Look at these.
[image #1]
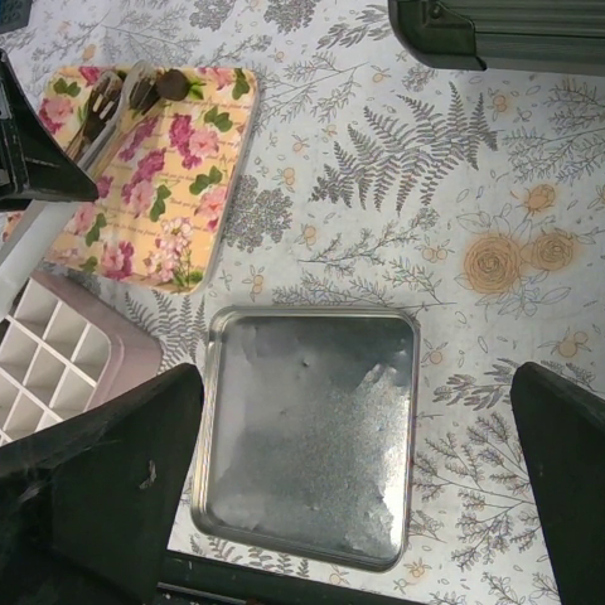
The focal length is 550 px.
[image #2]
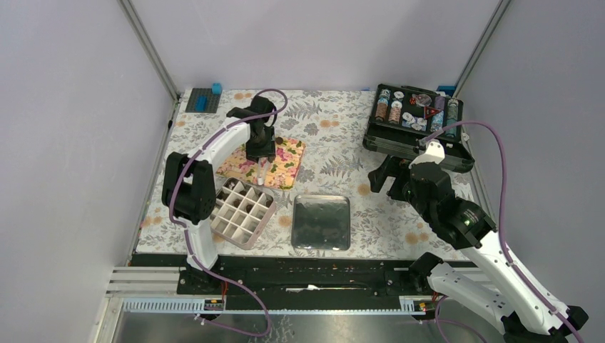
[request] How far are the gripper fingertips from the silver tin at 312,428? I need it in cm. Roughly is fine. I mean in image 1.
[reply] 29 cm.
